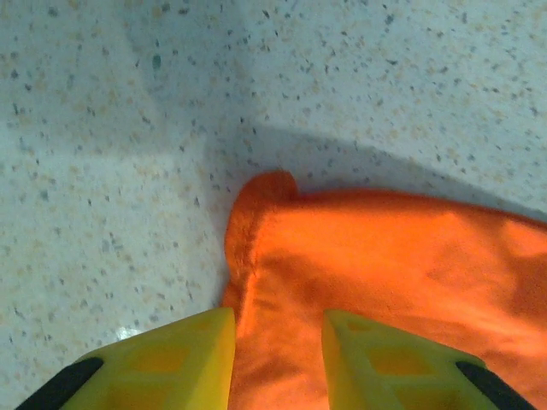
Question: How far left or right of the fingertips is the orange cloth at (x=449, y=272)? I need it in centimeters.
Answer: Around 8.1 cm right.

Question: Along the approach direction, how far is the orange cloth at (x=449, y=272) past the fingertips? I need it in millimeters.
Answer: About 59 mm.

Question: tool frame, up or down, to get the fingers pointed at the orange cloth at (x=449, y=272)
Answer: Move down.

